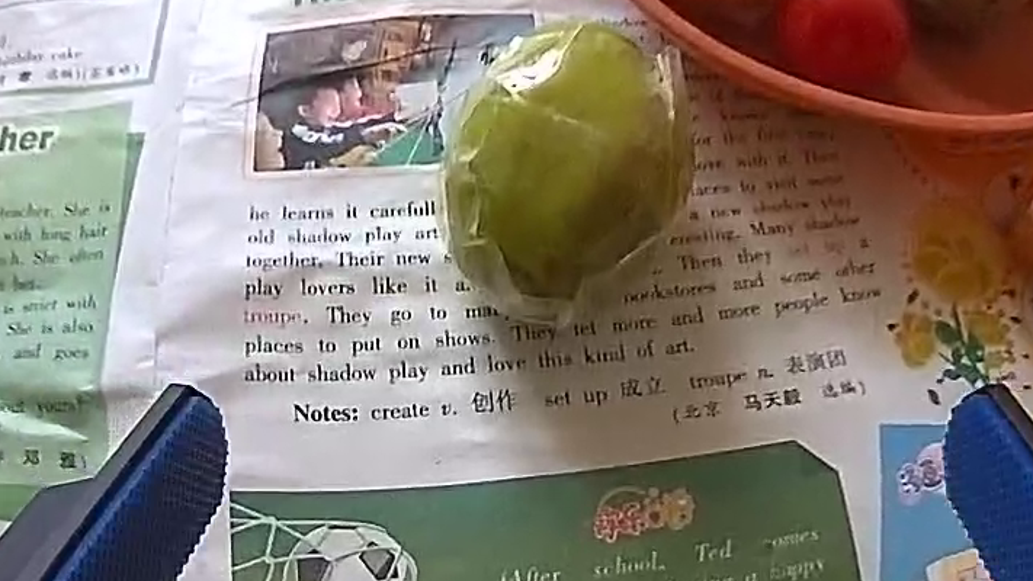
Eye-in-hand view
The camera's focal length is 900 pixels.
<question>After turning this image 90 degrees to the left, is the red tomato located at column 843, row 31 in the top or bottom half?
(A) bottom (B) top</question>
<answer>B</answer>
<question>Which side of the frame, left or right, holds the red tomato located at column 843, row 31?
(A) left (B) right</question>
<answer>B</answer>
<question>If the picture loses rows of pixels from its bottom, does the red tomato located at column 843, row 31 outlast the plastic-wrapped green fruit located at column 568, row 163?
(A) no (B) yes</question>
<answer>B</answer>
